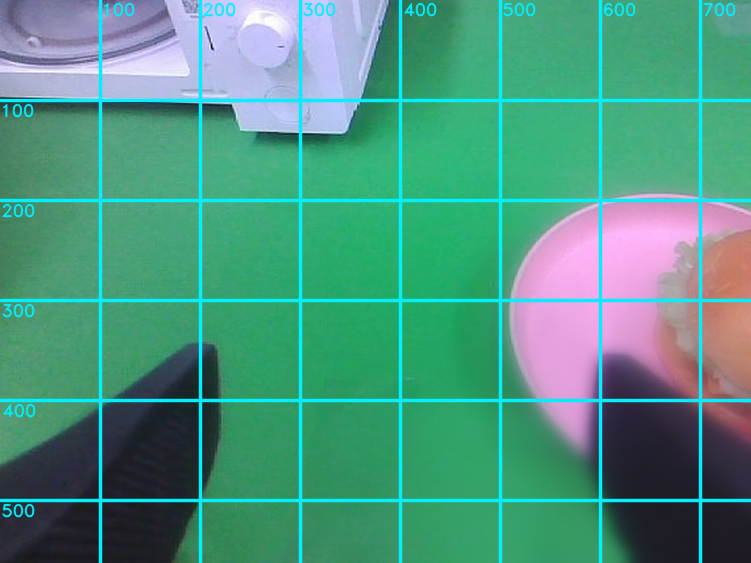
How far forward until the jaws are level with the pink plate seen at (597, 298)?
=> 10.7 in from the fingertips.
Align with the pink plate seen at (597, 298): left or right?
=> Looks like right.
